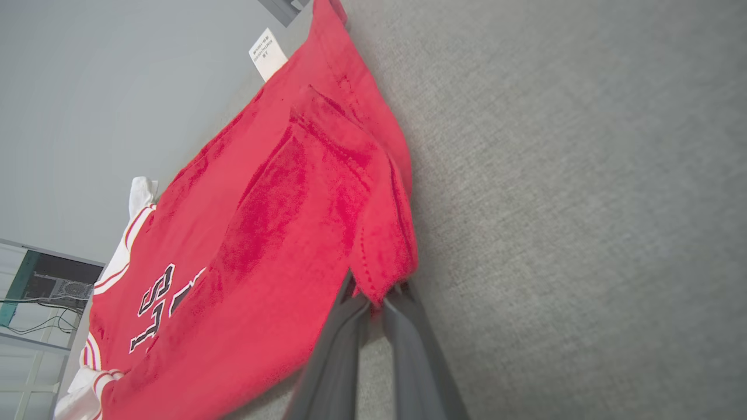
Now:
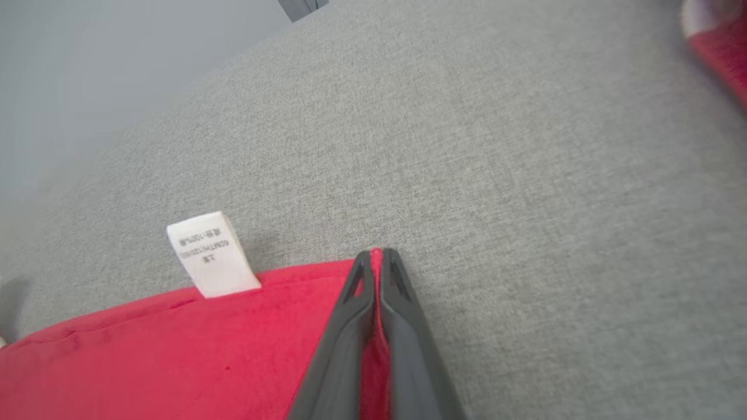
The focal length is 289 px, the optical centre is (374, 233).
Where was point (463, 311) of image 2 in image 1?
[394, 28]
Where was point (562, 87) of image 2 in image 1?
out of view
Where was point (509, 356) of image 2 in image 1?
[416, 26]
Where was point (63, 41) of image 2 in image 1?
[151, 111]
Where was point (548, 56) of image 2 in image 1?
out of view
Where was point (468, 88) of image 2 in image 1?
out of view
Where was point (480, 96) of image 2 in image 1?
out of view
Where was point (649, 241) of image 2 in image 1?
out of view
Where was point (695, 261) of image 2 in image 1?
out of view
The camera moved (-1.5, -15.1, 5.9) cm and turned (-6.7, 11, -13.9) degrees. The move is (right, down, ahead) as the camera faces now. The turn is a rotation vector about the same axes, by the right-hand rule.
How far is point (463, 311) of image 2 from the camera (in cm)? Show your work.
Match in image 1: (394, 28)
Lens distortion: small
With the camera's turn undone = (394, 28) rotated by (6.7, -11, 13.9) degrees = (395, -19)
Disparity in y = -19 − 311 = -330 px
Pixels from centre = -19 − 233 = -252 px
Depth = (focal length × move down − pixels from centre × move ahead) ÷ disparity = (289 × (-15.1) − (-252) × 5.9) ÷ (-330) = (-4363.9 − (-1486.8)) ÷ (-330) = -2877.1 ÷ (-330) = 8.7 cm
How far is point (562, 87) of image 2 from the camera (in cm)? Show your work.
Match in image 1: out of view, so can't triangulate
Estimated depth ≈ 10.3 cm
